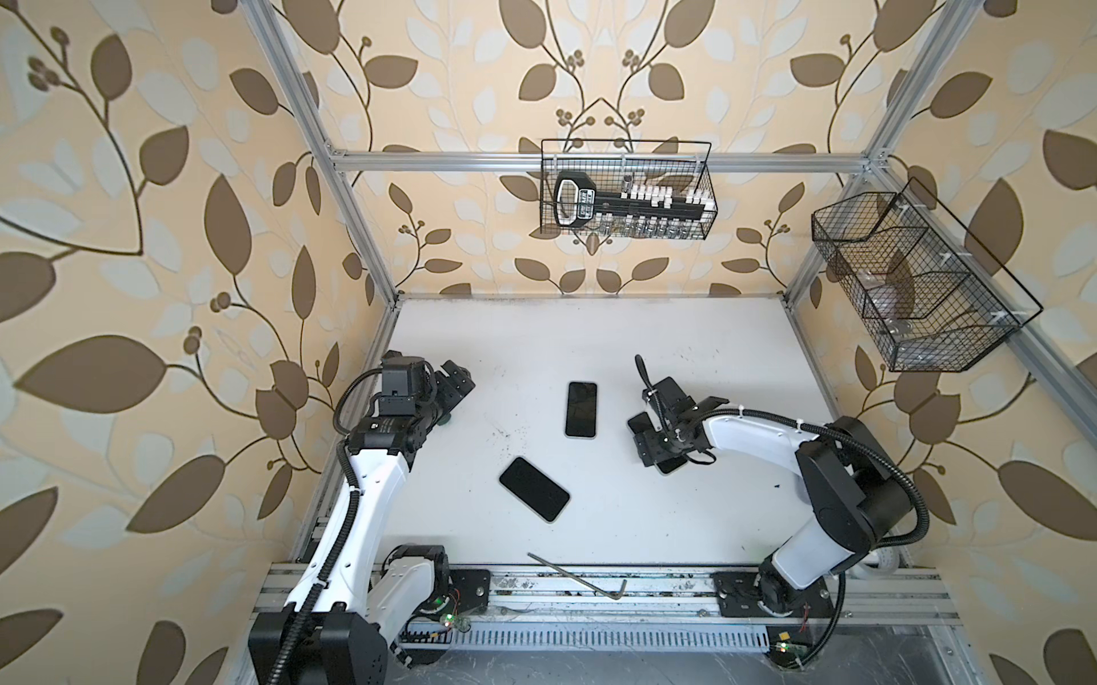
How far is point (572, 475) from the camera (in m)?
0.897
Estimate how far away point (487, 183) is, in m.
0.994
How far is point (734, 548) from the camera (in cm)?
80.9
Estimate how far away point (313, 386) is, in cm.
92.1
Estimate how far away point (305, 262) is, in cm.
89.1
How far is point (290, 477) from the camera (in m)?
0.840
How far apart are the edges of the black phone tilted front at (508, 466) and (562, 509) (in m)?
0.143
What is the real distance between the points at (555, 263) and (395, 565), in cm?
81.0
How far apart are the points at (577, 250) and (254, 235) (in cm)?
70.6
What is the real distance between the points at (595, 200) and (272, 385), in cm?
71.2
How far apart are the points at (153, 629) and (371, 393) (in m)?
0.556
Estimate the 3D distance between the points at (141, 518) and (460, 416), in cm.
53.7
